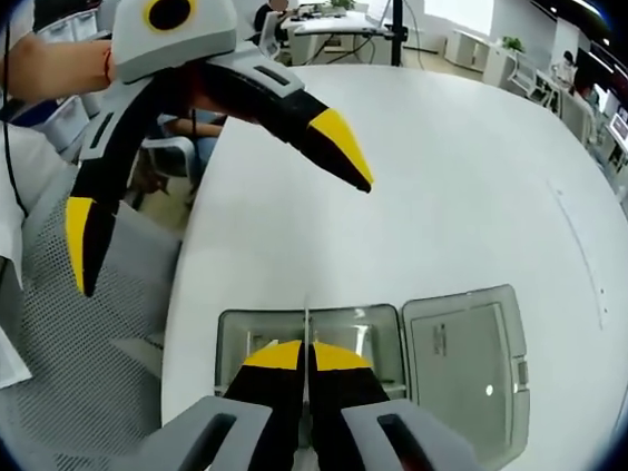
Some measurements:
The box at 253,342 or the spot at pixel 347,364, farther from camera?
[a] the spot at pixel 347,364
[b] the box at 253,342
b
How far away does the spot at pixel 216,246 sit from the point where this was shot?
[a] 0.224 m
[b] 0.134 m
a
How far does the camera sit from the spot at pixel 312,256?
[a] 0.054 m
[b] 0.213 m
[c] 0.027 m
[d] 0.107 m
b
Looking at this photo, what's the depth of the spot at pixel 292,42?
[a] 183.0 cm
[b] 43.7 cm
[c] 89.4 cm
a
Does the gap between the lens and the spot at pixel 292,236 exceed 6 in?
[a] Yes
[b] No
a
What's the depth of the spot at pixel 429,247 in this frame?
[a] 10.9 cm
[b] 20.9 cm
b
